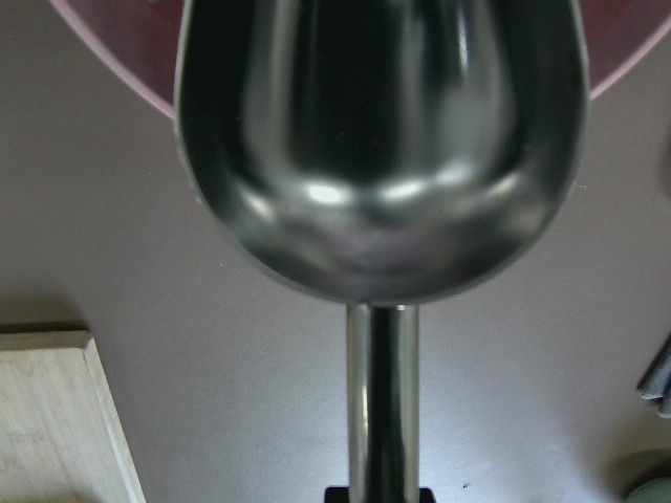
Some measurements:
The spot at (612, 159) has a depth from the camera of 27.6 cm.
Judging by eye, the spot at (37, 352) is 27.3 cm from the camera.
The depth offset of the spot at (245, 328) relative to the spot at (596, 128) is 4.2 cm.
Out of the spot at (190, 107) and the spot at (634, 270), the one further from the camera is the spot at (634, 270).
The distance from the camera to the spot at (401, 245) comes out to 11.3 cm.
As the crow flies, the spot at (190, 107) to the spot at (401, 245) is 5.9 cm.
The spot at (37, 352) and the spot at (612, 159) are 34.4 cm apart.
